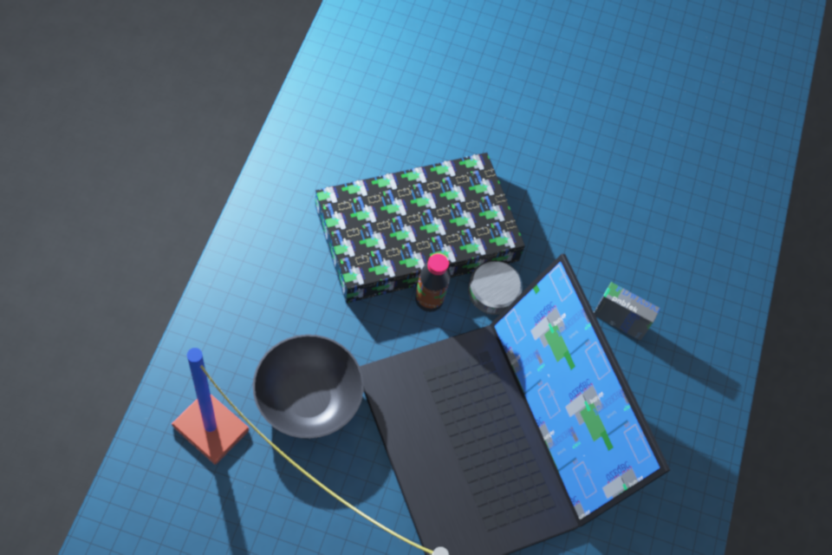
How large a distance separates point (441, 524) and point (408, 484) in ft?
0.249

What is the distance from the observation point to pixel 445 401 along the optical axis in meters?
1.666

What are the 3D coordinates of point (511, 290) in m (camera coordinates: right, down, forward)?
(0.154, 0.020, 1.740)

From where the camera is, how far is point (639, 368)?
173.8cm

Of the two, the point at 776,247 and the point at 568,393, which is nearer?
the point at 568,393

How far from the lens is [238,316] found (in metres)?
1.711

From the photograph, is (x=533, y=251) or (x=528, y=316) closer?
(x=528, y=316)

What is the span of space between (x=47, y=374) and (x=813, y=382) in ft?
6.011

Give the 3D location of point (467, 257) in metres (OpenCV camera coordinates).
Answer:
(0.083, -0.031, 1.735)

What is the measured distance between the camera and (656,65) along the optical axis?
6.632ft

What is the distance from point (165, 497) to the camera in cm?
157.2

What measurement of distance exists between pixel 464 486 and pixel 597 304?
38.9 cm

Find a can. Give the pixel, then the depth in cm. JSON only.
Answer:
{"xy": [494, 286], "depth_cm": 173.9}

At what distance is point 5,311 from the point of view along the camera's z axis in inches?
99.92

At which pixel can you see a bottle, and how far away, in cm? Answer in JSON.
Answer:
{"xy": [432, 284], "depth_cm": 166.3}

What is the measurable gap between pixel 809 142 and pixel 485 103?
4.671 ft

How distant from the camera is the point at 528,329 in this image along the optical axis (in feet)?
5.433

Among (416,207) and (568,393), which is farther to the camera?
(416,207)

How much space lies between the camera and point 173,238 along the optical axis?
266.7 cm
